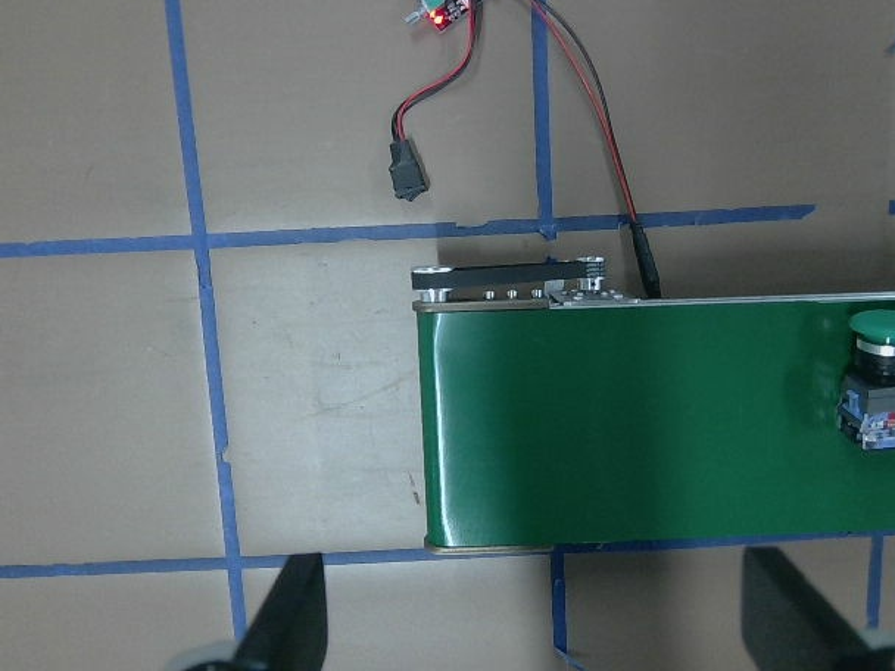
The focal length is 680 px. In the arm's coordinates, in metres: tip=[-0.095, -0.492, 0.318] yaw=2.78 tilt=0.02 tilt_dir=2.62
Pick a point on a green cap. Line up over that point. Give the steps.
Green cap: pixel (878, 325)
Spot straight below the gripper: (491, 367)
Offset right in the image ≈ 0.223 m
Offset up in the image ≈ 0.022 m
Image right, in the arm's axes = (cos(yaw), sin(yaw)) = (cos(2.78), sin(2.78)) = (-0.935, 0.354)
Image up, in the arm's axes = (-sin(yaw), cos(yaw)) = (-0.354, -0.935)
Move = offset right · image right + offset up · image up = 0.223 · (-0.935, 0.354) + 0.022 · (-0.354, -0.935) = (-0.216, 0.058) m
Target = tip + move = (-0.095, -0.492) + (-0.216, 0.058) = (-0.311, -0.434) m
Length of the move = √((-0.216)² + 0.058²) = 0.224 m
Already lined up (within 0.02 m)? 0.224 ≥ 0.02, so no
